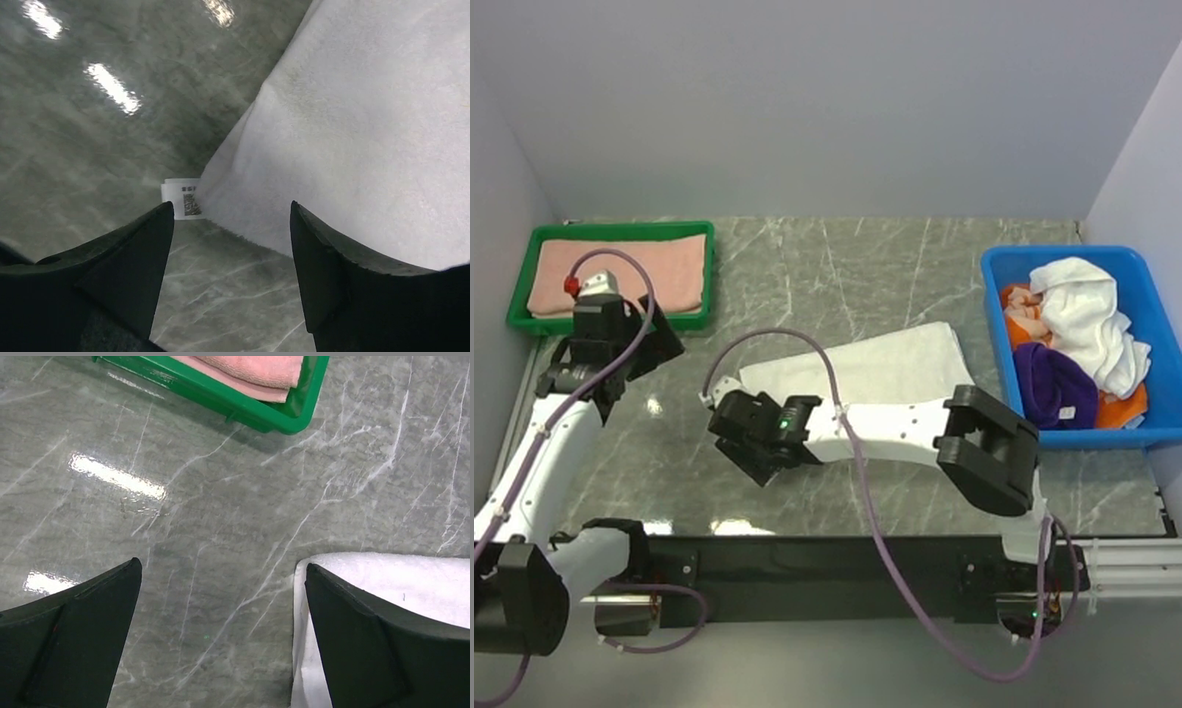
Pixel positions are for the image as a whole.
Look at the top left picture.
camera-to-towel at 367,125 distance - 17.9 centimetres
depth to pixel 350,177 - 19.0 centimetres
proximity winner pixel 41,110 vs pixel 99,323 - pixel 99,323
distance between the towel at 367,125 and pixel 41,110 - 18.8 centimetres
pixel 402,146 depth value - 18.7 centimetres
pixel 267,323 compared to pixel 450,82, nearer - pixel 450,82
